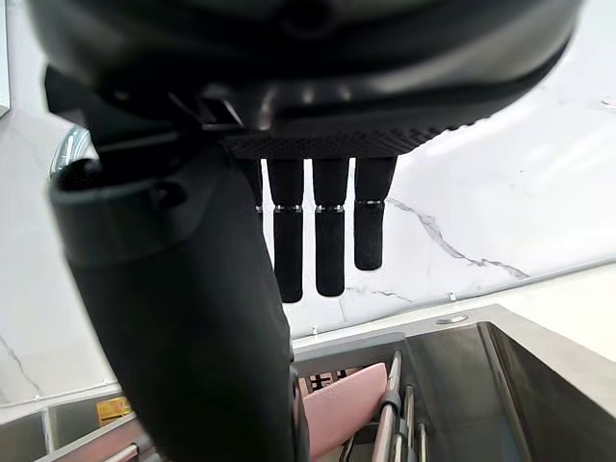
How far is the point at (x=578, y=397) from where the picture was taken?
4.8 inches
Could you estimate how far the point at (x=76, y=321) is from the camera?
25.1 inches
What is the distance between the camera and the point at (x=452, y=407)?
9.2 inches
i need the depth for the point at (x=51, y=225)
27.3 inches
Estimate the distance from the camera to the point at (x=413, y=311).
16.3 inches
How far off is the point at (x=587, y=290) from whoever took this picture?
11.7 inches
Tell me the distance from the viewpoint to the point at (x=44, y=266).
27.1 inches
